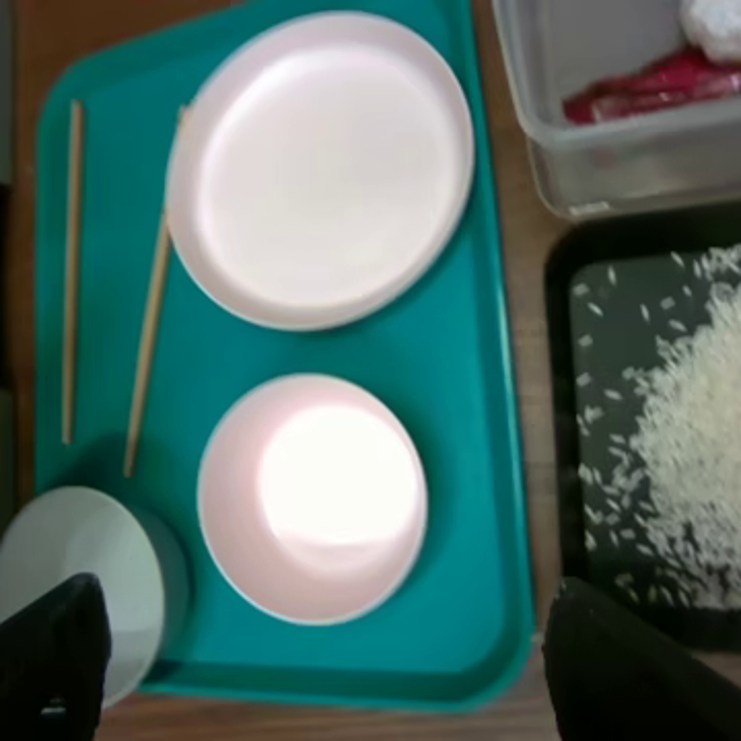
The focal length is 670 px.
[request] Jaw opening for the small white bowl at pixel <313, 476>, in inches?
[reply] approximately 4.6 in
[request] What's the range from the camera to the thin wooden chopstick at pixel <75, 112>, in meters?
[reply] approximately 0.471 m
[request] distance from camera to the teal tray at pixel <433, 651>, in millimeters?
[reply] approximately 342 mm
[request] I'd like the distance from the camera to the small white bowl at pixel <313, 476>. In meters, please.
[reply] approximately 0.362 m
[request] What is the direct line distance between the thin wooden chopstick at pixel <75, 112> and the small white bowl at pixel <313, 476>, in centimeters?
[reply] approximately 31.4 cm
